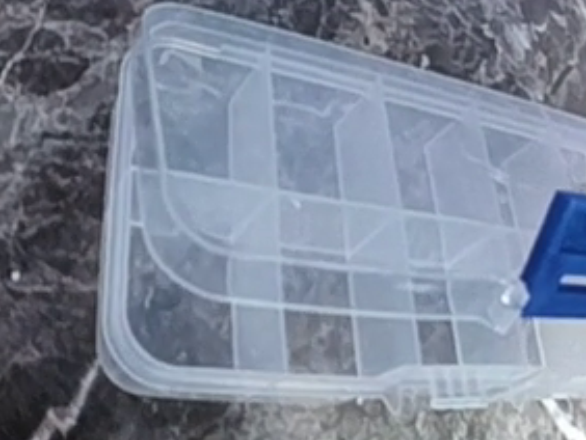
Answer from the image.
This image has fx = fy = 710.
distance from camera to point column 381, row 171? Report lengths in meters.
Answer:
about 0.160 meters
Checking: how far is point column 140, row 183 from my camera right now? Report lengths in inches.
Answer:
about 5.3 inches
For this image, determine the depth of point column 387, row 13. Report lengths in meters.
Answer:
about 0.174 meters
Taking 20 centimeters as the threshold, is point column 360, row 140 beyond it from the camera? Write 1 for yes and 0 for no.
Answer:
0
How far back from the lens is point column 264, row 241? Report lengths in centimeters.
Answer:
about 14.4 centimeters
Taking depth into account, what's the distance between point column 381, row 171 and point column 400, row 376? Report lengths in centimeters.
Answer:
about 4.6 centimeters
